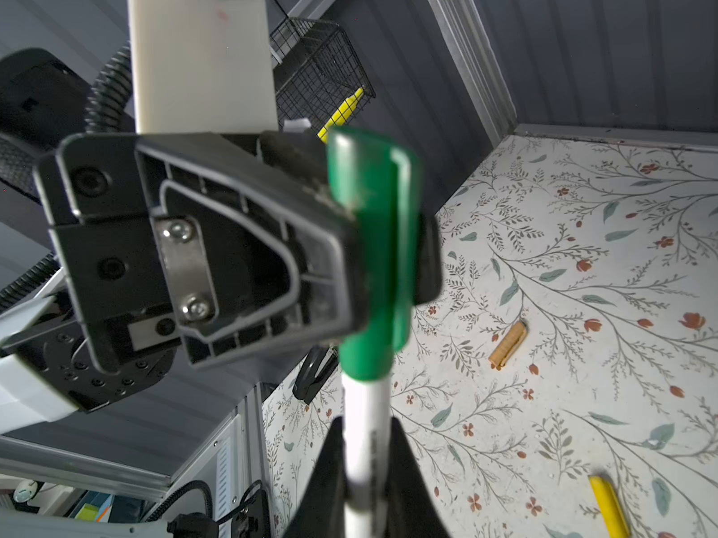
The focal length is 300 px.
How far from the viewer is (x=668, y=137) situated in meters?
0.373

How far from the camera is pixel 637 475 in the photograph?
23.9 centimetres

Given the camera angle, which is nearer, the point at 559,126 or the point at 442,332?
the point at 442,332

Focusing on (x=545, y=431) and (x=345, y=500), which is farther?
(x=545, y=431)

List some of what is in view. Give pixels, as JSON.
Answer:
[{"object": "white pen barrel", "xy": [366, 409]}, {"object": "green cap", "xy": [375, 223]}]

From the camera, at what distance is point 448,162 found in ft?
2.057

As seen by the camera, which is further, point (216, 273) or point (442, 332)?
point (442, 332)

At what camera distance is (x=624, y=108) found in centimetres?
42.1

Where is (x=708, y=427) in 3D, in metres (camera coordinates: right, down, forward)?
(0.271, 0.115, 0.227)

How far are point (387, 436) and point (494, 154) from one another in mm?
616

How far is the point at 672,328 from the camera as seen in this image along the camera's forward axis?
27.0 centimetres

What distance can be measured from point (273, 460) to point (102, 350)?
502 millimetres

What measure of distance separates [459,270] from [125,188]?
45.0 cm

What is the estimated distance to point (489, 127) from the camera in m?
0.628

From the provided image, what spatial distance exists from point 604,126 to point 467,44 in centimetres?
26.3

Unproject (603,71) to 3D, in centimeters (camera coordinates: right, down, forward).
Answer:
(34.3, -25.9, 40.5)

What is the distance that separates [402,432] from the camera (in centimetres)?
8.5

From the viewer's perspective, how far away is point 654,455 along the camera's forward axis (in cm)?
23.8
